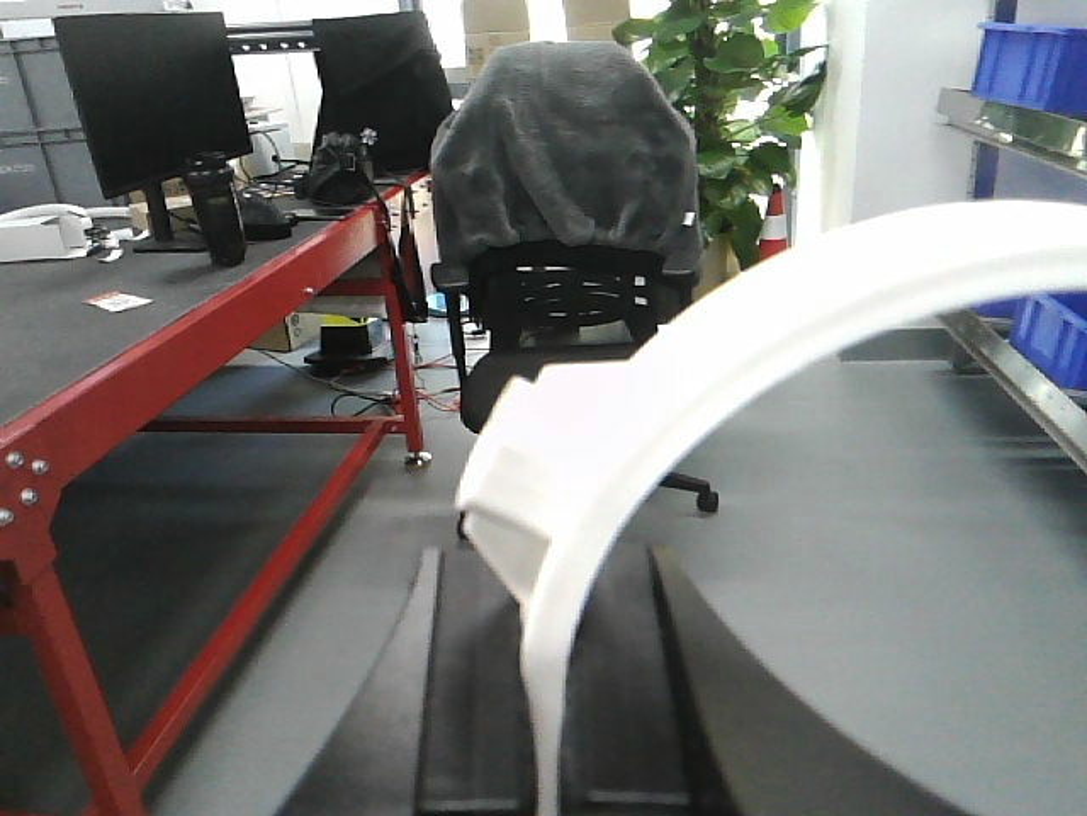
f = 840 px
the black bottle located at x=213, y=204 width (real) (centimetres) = 7
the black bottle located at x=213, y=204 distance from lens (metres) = 1.53
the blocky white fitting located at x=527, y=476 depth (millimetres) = 89
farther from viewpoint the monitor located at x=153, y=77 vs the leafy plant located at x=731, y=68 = leafy plant
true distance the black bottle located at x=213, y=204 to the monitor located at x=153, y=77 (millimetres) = 296
